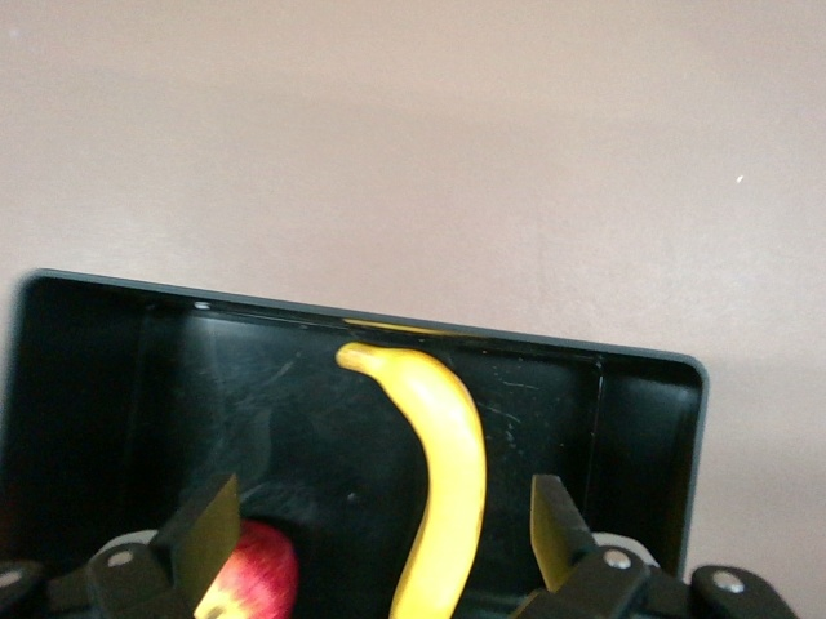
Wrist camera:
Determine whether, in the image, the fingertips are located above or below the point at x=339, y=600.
above
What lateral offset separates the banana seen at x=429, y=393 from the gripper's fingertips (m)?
0.017 metres right
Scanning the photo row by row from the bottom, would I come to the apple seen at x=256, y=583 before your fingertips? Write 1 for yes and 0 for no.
1
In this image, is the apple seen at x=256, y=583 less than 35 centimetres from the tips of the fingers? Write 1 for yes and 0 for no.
1
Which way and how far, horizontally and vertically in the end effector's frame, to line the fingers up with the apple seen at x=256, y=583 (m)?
0.075 metres left / 0.088 metres down
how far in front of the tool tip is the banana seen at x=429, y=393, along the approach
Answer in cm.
12.6 centimetres
